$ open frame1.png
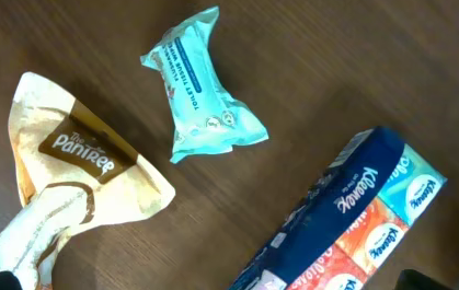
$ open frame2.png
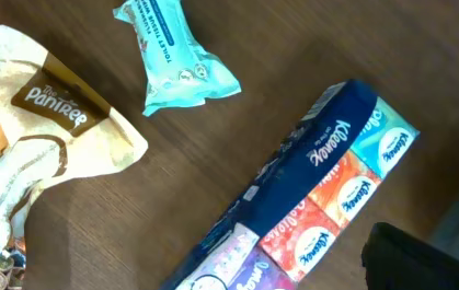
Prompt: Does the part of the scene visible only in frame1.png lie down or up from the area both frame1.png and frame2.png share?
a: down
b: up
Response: b

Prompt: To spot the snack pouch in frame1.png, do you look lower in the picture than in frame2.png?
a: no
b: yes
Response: b

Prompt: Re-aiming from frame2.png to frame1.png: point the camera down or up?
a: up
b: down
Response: a

